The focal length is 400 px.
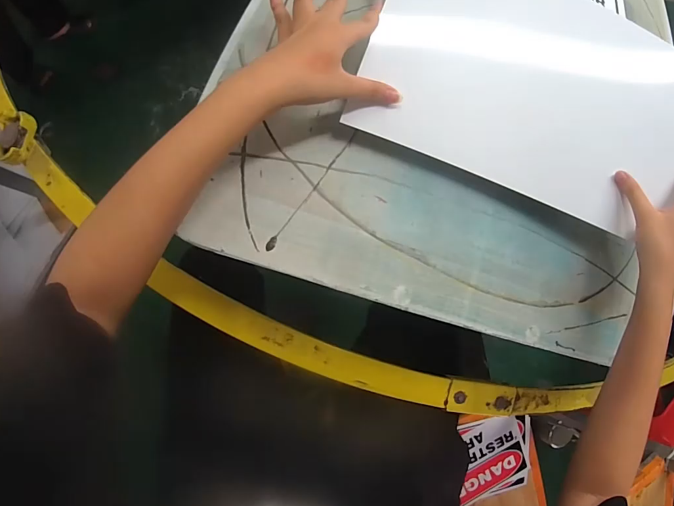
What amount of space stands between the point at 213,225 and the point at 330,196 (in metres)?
0.104

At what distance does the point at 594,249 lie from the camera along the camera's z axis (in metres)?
0.371

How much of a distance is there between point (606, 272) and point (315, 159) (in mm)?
330

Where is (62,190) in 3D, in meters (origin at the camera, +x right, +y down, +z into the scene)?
(-0.378, -0.085, 0.455)

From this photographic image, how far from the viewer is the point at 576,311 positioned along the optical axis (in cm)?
36.3

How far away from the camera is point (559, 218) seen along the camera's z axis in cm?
36.9

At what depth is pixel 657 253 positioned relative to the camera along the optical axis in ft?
0.877

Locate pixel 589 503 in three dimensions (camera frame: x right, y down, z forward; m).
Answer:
(0.225, 0.226, 0.257)

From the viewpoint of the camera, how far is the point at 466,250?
359mm

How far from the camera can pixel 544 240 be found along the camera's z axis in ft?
1.201

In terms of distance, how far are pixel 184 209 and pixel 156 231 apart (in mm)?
31

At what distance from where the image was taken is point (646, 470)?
0.468 metres

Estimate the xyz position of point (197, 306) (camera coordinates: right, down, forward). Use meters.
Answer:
(-0.167, 0.063, 0.461)

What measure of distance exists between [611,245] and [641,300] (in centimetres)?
10.5

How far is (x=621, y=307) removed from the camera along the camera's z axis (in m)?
0.369

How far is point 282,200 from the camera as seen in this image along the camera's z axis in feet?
1.112
